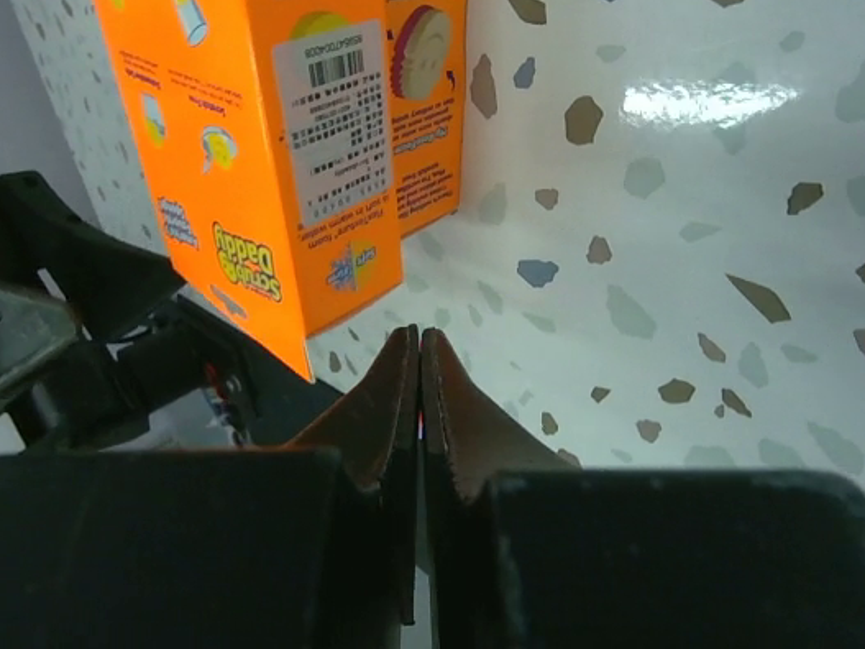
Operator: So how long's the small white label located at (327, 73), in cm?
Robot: Around 4.8 cm, longest side.
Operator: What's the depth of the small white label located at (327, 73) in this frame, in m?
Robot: About 0.165 m from the camera.
